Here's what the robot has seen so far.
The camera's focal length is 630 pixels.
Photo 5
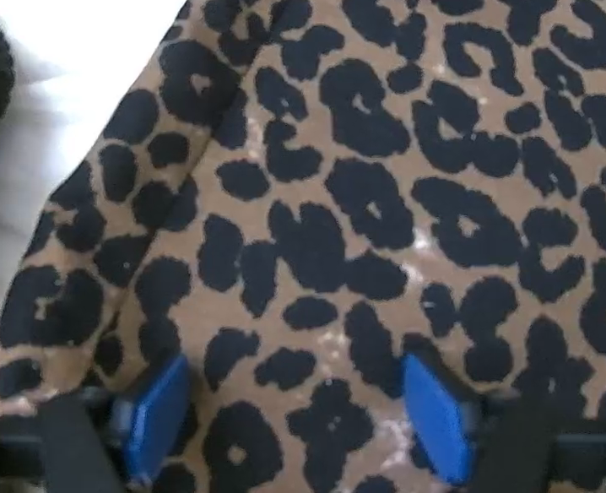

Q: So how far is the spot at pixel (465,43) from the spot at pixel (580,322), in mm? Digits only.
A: 88
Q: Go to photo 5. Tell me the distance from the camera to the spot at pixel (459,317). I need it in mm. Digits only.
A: 161
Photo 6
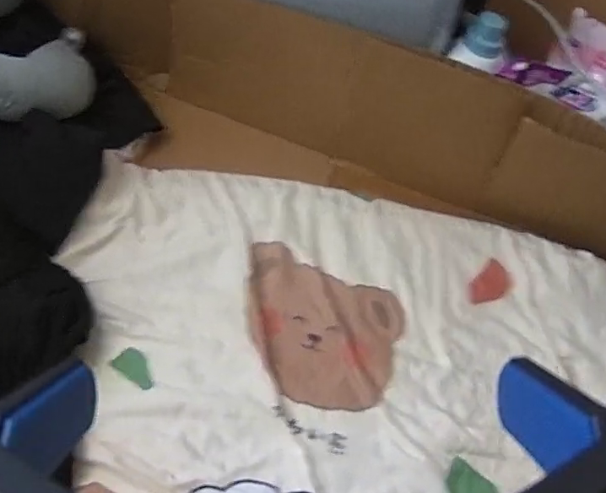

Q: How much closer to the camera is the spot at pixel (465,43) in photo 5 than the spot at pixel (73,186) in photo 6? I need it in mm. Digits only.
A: 535
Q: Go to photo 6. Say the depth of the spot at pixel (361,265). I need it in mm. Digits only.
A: 772
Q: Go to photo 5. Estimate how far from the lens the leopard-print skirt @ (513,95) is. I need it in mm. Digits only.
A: 177
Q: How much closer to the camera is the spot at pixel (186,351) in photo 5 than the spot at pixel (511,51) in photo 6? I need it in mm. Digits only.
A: 810
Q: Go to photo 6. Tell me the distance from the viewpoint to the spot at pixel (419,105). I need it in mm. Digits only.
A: 772
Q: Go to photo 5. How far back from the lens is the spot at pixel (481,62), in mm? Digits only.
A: 180
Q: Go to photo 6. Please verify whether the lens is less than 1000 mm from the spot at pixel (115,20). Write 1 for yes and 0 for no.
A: 1
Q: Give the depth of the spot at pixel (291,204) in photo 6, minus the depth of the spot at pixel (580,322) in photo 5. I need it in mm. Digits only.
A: 648
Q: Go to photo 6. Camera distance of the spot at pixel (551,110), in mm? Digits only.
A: 726
